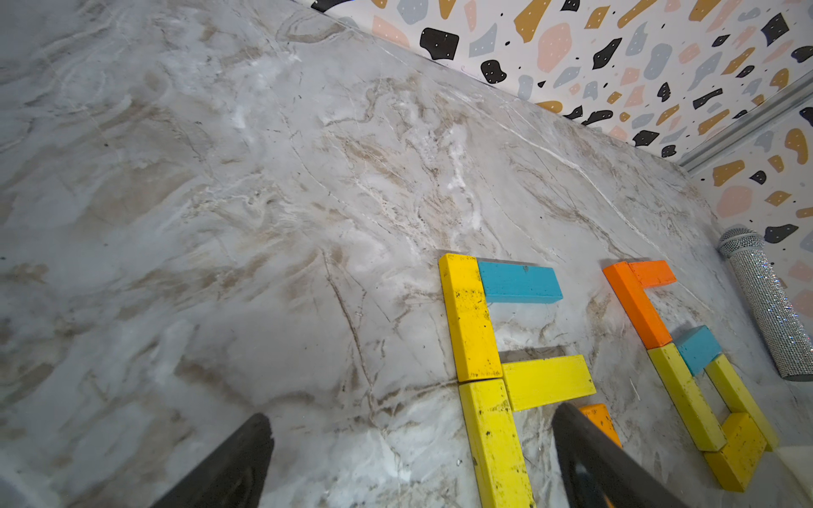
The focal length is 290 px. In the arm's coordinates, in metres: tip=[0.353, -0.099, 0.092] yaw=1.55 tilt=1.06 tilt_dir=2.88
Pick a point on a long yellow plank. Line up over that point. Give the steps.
Long yellow plank: at (504, 484)
Where the gripper would land: (344, 434)
Gap right in the image ≈ 0.095 m
Gap up in the image ≈ -0.024 m
Image right, in the arm's axes = (cos(yaw), sin(yaw)) = (cos(1.55), sin(1.55)) = (0.021, 1.000)
Image up, in the arm's axes = (-sin(yaw), cos(yaw)) = (-1.000, 0.021)
Move = gap right * image right + gap up * image up = 0.095 * (0.021, 1.000) + (-0.024) * (-1.000, 0.021) = (0.026, 0.094) m
New position = tip + move = (0.353, -0.099) + (0.026, 0.094) = (0.379, -0.005) m
Distance to move = sqrt(0.026^2 + 0.094^2) = 0.098 m
Lined up already (within 0.02 m)? 0.098 >= 0.02, so no
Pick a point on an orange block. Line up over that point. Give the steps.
Orange block: at (628, 288)
Where the gripper would land: (344, 434)
Gap right in the image ≈ 0.296 m
Gap up in the image ≈ 0.132 m
Image right, in the arm's axes = (cos(yaw), sin(yaw)) = (cos(1.55), sin(1.55)) = (0.021, 1.000)
Image up, in the arm's axes = (-sin(yaw), cos(yaw)) = (-1.000, 0.021)
Move = gap right * image right + gap up * image up = 0.296 * (0.021, 1.000) + 0.132 * (-1.000, 0.021) = (-0.126, 0.299) m
New position = tip + move = (0.353, -0.099) + (-0.126, 0.299) = (0.227, 0.200) m
Distance to move = sqrt((-0.126)^2 + 0.299^2) = 0.324 m
Lined up already (within 0.02 m)? 0.324 >= 0.02, so no
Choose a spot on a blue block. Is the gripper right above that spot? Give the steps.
Blue block: at (512, 282)
Where the gripper would land: (344, 434)
Gap right in the image ≈ 0.129 m
Gap up in the image ≈ 0.106 m
Image right, in the arm's axes = (cos(yaw), sin(yaw)) = (cos(1.55), sin(1.55)) = (0.021, 1.000)
Image up, in the arm's axes = (-sin(yaw), cos(yaw)) = (-1.000, 0.021)
Move = gap right * image right + gap up * image up = 0.129 * (0.021, 1.000) + 0.106 * (-1.000, 0.021) = (-0.103, 0.131) m
New position = tip + move = (0.353, -0.099) + (-0.103, 0.131) = (0.250, 0.032) m
Distance to move = sqrt((-0.103)^2 + 0.131^2) = 0.167 m
Lined up (within 0.02 m)? 0.167 >= 0.02, so no
